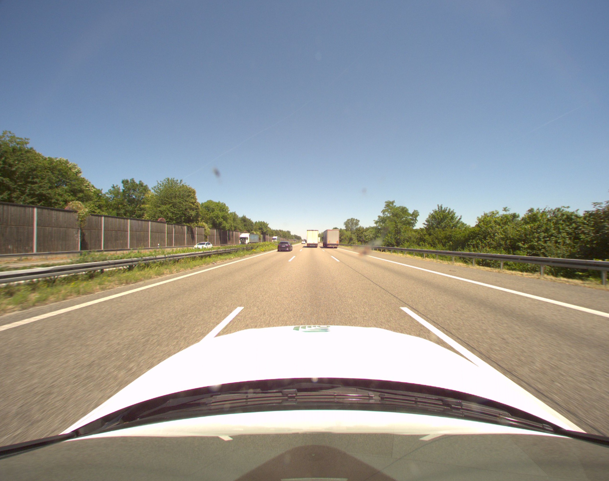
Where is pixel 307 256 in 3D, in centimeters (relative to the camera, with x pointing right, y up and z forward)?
(-10, -170, 2205)

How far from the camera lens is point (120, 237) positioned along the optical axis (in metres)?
34.2

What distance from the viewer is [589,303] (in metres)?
5.32

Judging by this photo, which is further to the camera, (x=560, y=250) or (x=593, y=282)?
(x=560, y=250)

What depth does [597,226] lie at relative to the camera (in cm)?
1044

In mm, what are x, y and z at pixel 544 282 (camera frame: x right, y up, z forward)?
(8270, -1518, 7996)

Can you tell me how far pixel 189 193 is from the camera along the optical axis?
53.9 metres

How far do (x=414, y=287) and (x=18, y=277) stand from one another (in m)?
11.5

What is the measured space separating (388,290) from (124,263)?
10.9m

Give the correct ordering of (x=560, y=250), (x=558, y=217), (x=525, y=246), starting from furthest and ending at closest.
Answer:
1. (x=558, y=217)
2. (x=525, y=246)
3. (x=560, y=250)

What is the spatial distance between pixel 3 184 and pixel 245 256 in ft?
81.3

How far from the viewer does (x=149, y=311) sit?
502cm

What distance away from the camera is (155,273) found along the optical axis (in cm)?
1017

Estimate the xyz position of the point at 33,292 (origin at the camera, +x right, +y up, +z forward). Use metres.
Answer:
(-7.70, -1.46, 6.36)

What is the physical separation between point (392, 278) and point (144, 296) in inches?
335

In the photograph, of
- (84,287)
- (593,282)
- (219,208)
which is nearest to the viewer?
(84,287)

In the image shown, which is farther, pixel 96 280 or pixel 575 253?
pixel 575 253

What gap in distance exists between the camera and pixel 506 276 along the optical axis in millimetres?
9535

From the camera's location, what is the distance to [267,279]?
8.99m

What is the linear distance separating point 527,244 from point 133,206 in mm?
78362

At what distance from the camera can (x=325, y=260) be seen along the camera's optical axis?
59.6 feet

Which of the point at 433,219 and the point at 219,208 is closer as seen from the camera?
the point at 433,219

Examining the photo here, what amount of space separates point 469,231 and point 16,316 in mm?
24975
